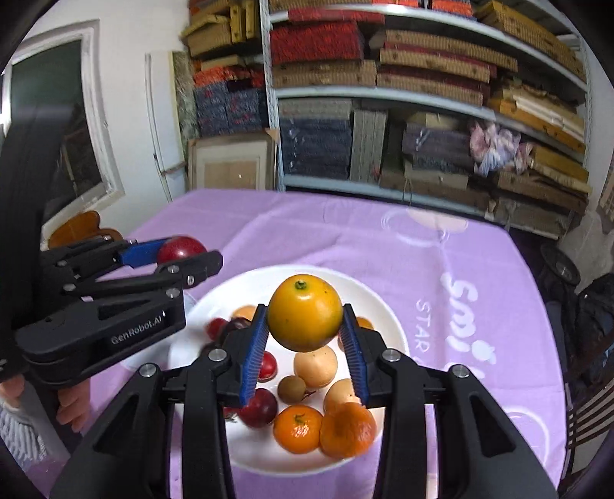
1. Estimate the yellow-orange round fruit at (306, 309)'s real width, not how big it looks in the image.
approx. 1.3 in
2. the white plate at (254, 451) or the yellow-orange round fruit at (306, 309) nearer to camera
the yellow-orange round fruit
